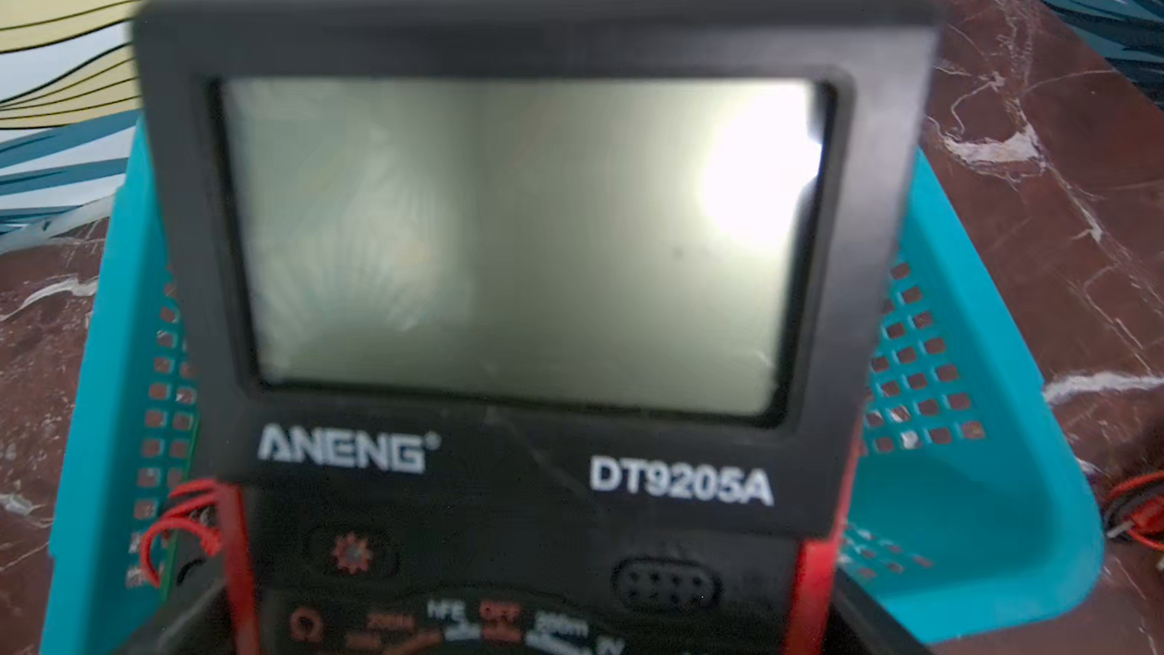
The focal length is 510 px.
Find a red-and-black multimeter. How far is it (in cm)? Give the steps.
Position in the image: (532, 122)
Edges: (180, 293), (882, 293)
Span in pixels = 882 - 180 = 702 px
Actual span ≈ 7.8 cm
Depth = focal length × actual span / span in pixels = 510 × 7.8 / 702 = 5.7 cm
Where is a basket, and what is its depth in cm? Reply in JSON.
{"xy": [972, 538], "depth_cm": 18.3}
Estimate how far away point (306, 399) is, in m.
0.061
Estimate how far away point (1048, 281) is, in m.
0.313
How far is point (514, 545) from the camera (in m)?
0.063
